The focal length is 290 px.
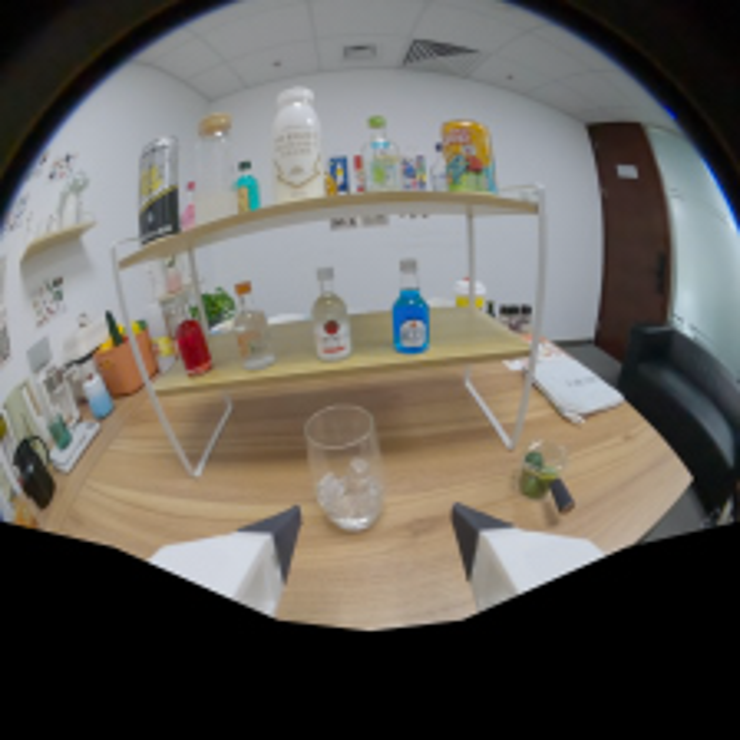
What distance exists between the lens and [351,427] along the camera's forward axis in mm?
284

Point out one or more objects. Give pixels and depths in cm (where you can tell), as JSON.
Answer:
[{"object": "clear glass", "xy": [345, 467]}, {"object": "red bottle", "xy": [193, 345], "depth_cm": 29.3}, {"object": "booklet", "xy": [569, 384], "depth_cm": 47.3}, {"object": "wooden table", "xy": [199, 497], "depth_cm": 32.9}, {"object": "blue bottle", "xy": [411, 315], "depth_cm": 29.1}, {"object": "clear bottle", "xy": [332, 318]}]

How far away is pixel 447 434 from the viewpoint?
427 mm

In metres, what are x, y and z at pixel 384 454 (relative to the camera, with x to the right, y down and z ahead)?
(0.021, 0.118, 0.401)

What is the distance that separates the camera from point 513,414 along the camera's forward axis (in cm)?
44.8

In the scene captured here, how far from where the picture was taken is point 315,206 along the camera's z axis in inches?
8.69

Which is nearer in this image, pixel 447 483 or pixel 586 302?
pixel 447 483

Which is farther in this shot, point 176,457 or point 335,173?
point 335,173

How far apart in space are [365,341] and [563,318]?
2732mm

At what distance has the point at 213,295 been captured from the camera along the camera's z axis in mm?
1330

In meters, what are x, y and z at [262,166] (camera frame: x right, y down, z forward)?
(-0.773, -1.478, 1.569)

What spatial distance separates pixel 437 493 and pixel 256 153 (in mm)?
2291

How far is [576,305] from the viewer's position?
7.349 ft

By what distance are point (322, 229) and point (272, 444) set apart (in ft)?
5.920

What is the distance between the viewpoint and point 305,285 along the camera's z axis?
6.619ft

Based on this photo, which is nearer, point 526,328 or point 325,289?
point 325,289

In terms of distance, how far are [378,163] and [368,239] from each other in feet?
6.017

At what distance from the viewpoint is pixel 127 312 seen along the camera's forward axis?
0.782ft
